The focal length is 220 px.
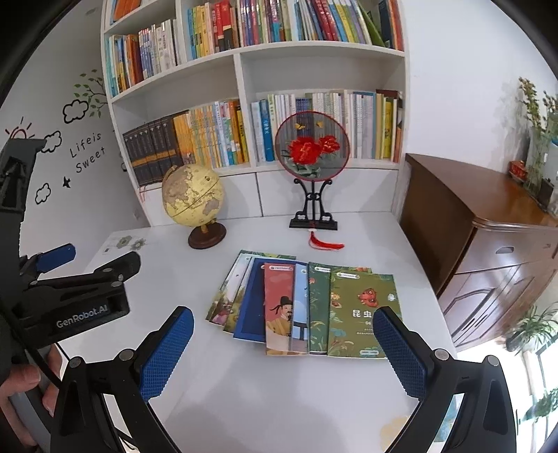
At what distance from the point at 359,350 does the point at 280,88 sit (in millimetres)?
839

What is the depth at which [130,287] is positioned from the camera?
21.68 inches

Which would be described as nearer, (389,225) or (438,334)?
(438,334)

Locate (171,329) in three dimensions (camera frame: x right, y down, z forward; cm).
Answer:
(-5.1, 3.9, 8.5)

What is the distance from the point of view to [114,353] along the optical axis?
37.8 centimetres

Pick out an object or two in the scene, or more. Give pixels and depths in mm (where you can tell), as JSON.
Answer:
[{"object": "brown wooden cabinet", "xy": [488, 227]}, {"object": "green book", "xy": [363, 300], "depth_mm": 441}]

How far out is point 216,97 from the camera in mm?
651

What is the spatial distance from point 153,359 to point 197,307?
1.522 ft

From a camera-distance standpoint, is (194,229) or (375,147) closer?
(375,147)

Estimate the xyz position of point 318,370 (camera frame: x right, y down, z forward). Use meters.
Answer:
(0.070, 0.234, 0.355)

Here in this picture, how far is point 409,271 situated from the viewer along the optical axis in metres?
0.51

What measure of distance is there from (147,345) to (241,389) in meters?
0.35

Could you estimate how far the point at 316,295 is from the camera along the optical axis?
17.81 inches

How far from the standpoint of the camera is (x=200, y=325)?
451 millimetres

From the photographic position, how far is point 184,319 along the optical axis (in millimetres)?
99

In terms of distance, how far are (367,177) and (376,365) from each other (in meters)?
0.56

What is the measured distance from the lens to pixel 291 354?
36.4cm

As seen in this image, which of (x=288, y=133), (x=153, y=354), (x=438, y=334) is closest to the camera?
(x=153, y=354)
